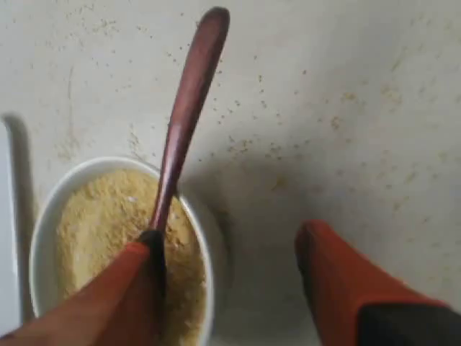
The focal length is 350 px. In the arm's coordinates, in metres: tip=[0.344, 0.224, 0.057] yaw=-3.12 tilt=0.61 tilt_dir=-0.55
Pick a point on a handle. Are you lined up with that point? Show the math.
Handle: pixel (209, 40)
Going straight down, the gripper lands at: (301, 219)
Error right in the picture ≈ -0.017 m
Error up in the picture ≈ 0.077 m
Picture right, in the arm's axes = (cos(yaw), sin(yaw)) = (cos(-3.12), sin(-3.12)) = (-1.000, -0.022)
Picture up, in the arm's axes = (-sin(yaw), cos(yaw)) = (0.022, -1.000)
Move = error right · picture right + error up · picture up = -0.017 · (-1.000, -0.022) + 0.077 · (0.022, -1.000) = (0.019, -0.077) m
Goal = tip + move = (0.344, 0.224) + (0.019, -0.077) = (0.363, 0.147) m
Distance to move = √(0.019² + (-0.077)²) = 0.079 m
Lined up (within 0.02 m)? 0.079 ≥ 0.02, so no
